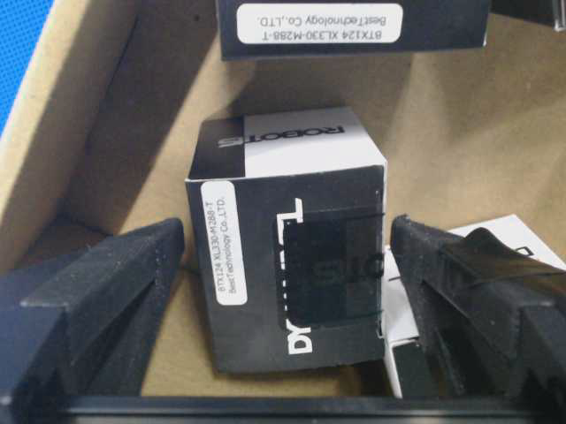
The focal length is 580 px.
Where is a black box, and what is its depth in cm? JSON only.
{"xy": [266, 28], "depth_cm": 11.9}
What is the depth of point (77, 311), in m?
0.09
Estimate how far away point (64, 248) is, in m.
0.18
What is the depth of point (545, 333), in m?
0.08
